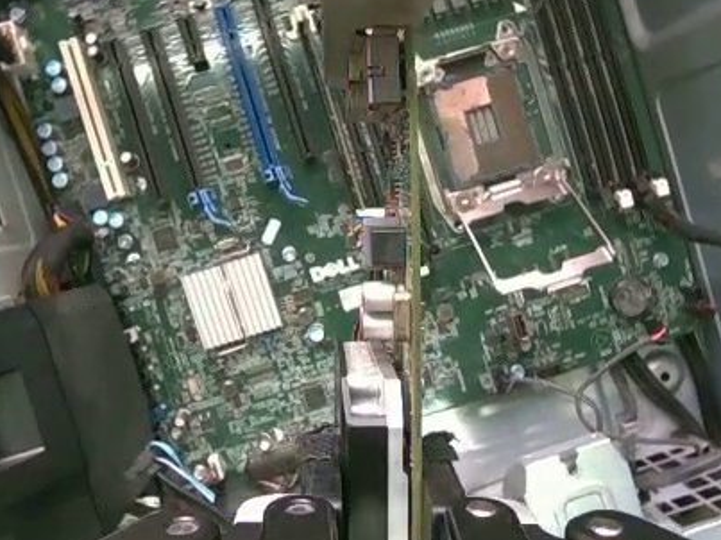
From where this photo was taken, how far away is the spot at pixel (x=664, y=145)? 38.6 cm
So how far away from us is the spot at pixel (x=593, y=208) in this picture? 38.9 cm
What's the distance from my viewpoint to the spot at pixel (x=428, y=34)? 37.8 cm
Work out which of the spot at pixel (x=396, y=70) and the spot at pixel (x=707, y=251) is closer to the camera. the spot at pixel (x=396, y=70)
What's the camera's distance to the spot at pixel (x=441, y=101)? 37.8 cm
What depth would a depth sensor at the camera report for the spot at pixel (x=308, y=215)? 37.9 cm
